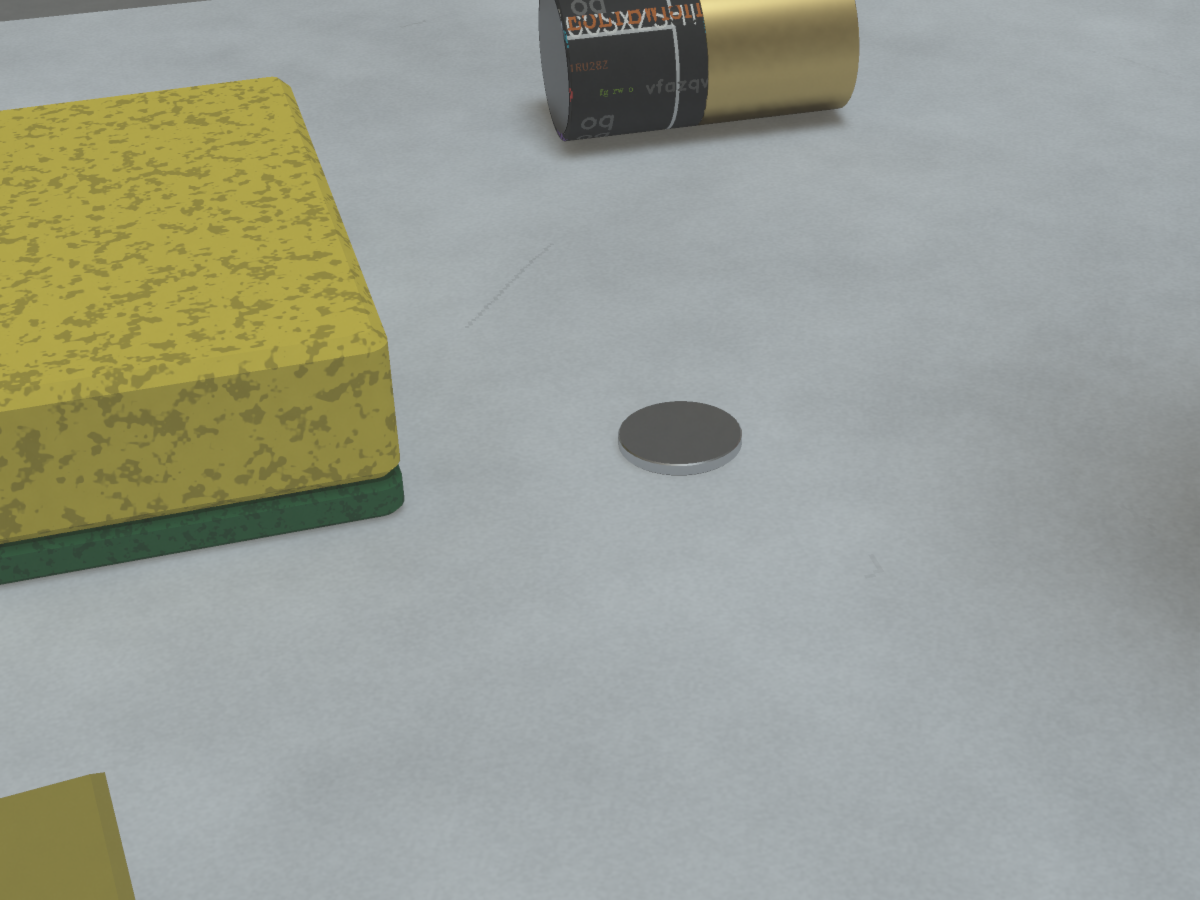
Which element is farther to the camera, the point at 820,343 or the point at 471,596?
the point at 820,343

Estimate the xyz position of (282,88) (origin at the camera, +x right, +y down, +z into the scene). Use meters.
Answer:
(-0.058, -0.066, 0.331)

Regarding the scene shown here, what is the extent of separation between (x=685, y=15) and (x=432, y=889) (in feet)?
0.708

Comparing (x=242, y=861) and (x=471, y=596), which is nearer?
(x=242, y=861)

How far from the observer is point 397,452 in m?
0.259

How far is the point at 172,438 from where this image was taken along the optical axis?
24.6 cm

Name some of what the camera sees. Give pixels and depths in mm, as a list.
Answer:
- coin [680, 438]: 275 mm

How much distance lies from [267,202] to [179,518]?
59 millimetres

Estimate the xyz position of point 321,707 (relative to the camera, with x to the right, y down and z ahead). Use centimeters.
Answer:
(-3.5, 3.2, 22.7)

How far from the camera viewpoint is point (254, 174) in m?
0.297

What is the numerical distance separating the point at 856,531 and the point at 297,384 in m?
0.081

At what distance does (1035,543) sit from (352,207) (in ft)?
0.534

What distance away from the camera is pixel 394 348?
307 mm

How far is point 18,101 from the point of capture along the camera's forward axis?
0.413 meters

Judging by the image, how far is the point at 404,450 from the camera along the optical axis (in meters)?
0.279

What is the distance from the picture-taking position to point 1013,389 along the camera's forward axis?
28.8 cm

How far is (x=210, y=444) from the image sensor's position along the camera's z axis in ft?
0.815
